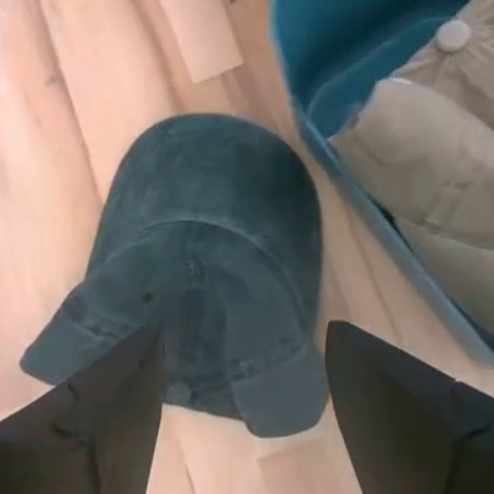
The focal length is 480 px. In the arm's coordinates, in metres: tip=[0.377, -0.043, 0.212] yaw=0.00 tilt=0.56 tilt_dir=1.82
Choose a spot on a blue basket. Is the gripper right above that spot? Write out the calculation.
Blue basket: pixel (347, 34)
Spot straight below the gripper: (270, 346)
Gap right in the image ~ 0.056 m
Gap up in the image ~ 0.208 m
Image right, in the arm's axes = (cos(yaw), sin(yaw)) = (cos(0.00), sin(0.00)) = (1.000, 0.000)
Image up, in the arm's axes = (-sin(yaw), cos(yaw)) = (0.000, 1.000)
Move = gap right * image right + gap up * image up = 0.056 * (1.000, 0.000) + 0.208 * (0.000, 1.000) = (0.056, 0.208) m
New position = tip + move = (0.377, -0.043) + (0.056, 0.208) = (0.433, 0.165) m
Length of the move = sqrt(0.056**2 + 0.208**2) = 0.215 m
Lined up (within 0.02 m)? 0.215 >= 0.02, so no
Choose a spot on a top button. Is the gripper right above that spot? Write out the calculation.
Top button: pixel (455, 34)
Spot straight below the gripper: (270, 346)
Gap right in the image ~ 0.098 m
Gap up in the image ~ 0.157 m
Image right, in the arm's axes = (cos(yaw), sin(yaw)) = (cos(0.00), sin(0.00)) = (1.000, 0.000)
Image up, in the arm's axes = (-sin(yaw), cos(yaw)) = (0.000, 1.000)
Move = gap right * image right + gap up * image up = 0.098 * (1.000, 0.000) + 0.157 * (0.000, 1.000) = (0.098, 0.157) m
New position = tip + move = (0.377, -0.043) + (0.098, 0.157) = (0.475, 0.114) m
Length of the move = sqrt(0.098**2 + 0.157**2) = 0.185 m
Lined up (within 0.02 m)? 0.185 >= 0.02, so no
